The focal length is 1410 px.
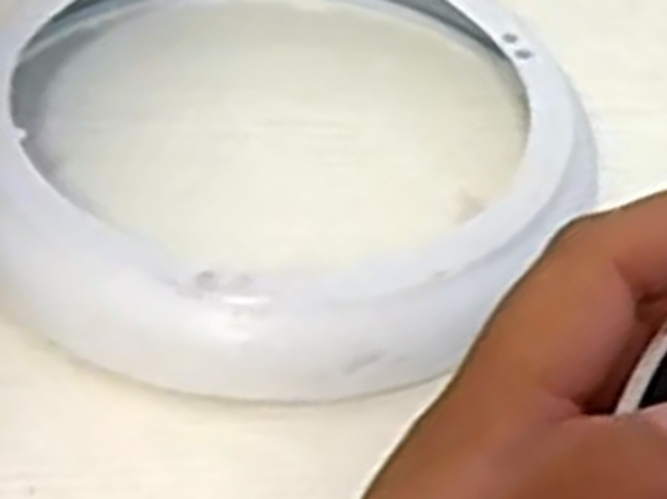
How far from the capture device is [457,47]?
20.33 inches

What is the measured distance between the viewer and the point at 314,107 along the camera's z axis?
487 mm

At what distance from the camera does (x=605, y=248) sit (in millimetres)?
217

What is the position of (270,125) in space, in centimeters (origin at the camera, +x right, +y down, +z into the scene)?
(-2.2, -4.2, 47.8)

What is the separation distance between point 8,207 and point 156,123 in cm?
9.5

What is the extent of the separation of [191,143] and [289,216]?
5.2 centimetres

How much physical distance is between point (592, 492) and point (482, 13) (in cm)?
32.9

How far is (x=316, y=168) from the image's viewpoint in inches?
18.11

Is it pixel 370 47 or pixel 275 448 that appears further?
pixel 370 47

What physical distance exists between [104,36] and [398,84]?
0.355 ft

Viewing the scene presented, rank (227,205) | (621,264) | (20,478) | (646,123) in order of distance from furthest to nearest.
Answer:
(646,123) → (227,205) → (20,478) → (621,264)

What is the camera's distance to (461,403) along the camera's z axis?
0.21 meters

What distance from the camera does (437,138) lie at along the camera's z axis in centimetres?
47.5

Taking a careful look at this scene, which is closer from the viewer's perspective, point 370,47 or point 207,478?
point 207,478

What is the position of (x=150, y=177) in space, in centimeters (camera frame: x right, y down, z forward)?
(-5.9, -2.3, 45.1)

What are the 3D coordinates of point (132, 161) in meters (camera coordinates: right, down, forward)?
(-0.065, -0.029, 0.457)

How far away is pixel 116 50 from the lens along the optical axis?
504 millimetres

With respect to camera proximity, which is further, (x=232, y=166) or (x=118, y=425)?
(x=232, y=166)

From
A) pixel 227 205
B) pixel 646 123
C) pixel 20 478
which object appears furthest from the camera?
pixel 646 123

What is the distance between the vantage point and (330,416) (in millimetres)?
372

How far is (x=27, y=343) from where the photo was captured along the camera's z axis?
0.39 m

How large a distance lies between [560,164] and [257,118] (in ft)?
0.36
